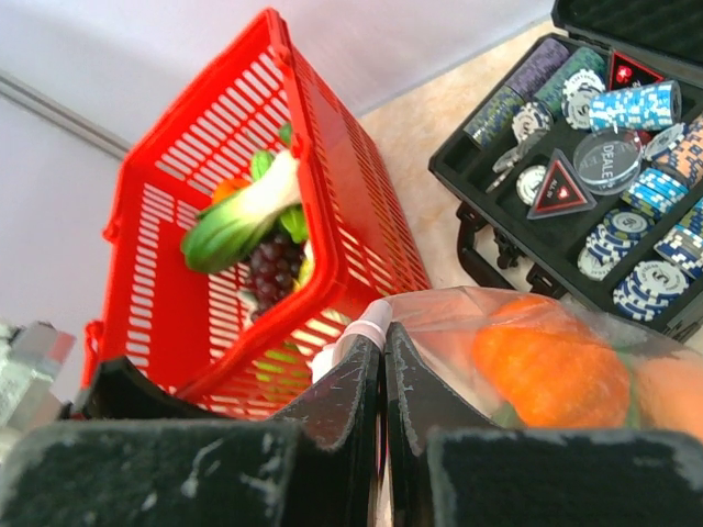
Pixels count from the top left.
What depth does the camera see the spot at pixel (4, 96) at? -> 85.5 cm
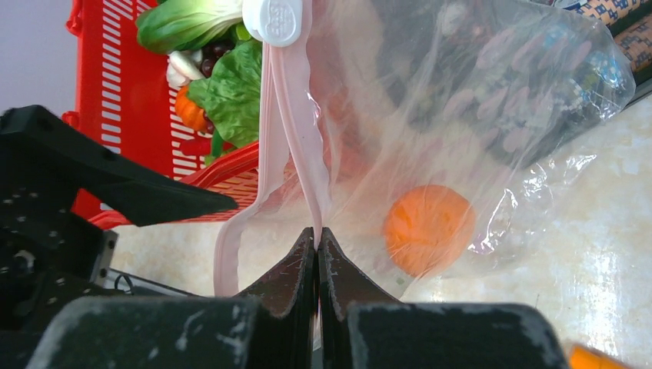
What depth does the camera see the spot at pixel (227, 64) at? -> 31.4 cm
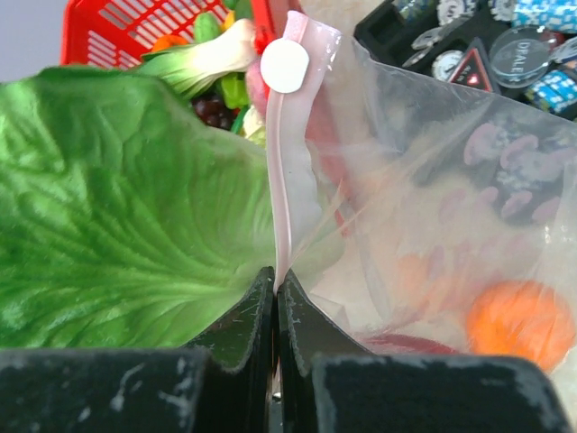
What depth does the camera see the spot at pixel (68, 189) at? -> 12.9 cm
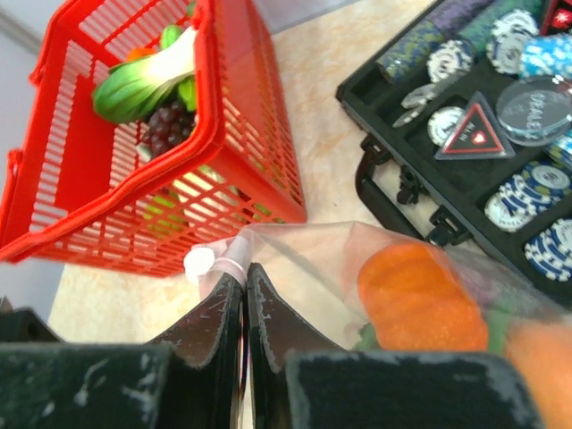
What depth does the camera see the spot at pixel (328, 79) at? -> 57.3 cm
